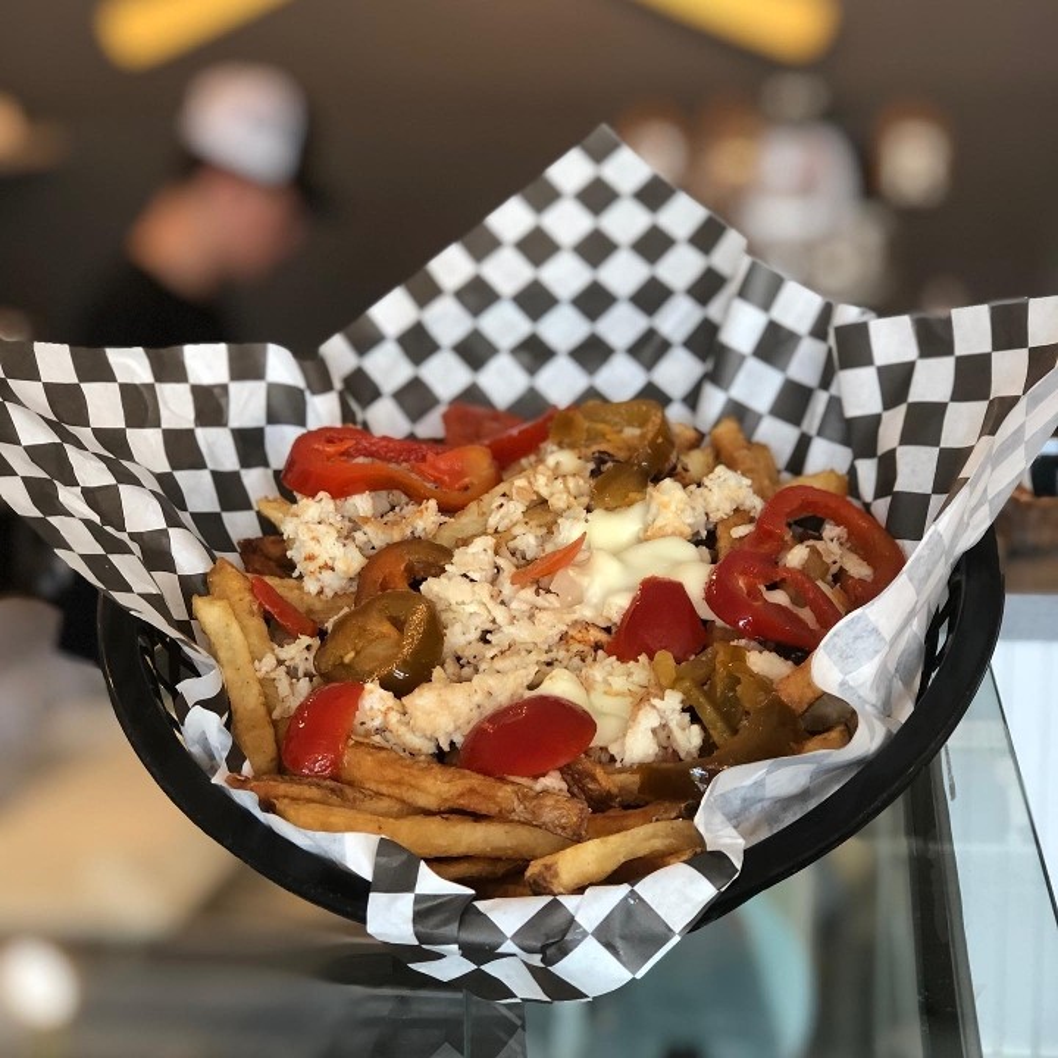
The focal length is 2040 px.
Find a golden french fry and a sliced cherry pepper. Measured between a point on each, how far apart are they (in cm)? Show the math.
Golden french fry: at (428, 830), depth ≈ 48.4 cm
Sliced cherry pepper: at (388, 468), depth ≈ 61.9 cm
Gap in the image plane ≈ 9.2 cm
Depth gap = 61.9 - 48.4 = 13.5 cm
Distance = √(gap in the image plane² + depth gap²) = √(9.2² + 13.5²) = 16.3 cm
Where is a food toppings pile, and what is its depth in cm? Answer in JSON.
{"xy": [535, 635], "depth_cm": 55.2}
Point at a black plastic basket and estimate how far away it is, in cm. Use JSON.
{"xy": [767, 861], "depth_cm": 48.0}
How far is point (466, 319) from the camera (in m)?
0.706
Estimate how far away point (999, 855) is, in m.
0.503
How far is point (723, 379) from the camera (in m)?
0.679
